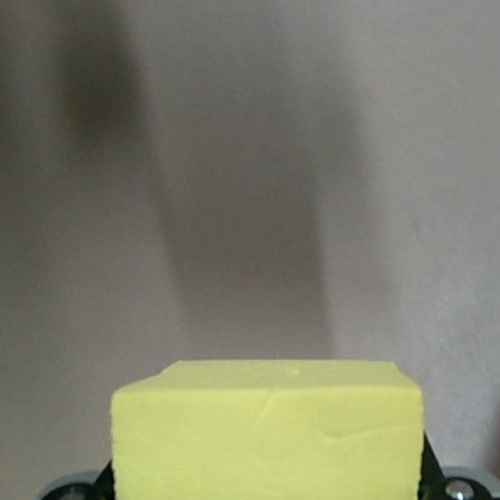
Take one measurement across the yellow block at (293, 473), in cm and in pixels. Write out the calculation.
Actual size: about 5.6 cm
Opposite edges: (116, 473), (418, 473)
Size in pixels = 418 - 116 = 302 px
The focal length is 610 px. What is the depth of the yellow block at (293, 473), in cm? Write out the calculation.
Distance = focal length * actual size / size in pixels = 610 * 5.6 / 302 = 11.3 cm
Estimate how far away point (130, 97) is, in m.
0.294
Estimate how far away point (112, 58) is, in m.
0.295
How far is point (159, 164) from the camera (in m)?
0.293
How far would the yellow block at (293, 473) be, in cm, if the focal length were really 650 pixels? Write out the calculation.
Distance = focal length * actual size / size in pixels = 650 * 5.6 / 302 = 12.1 cm
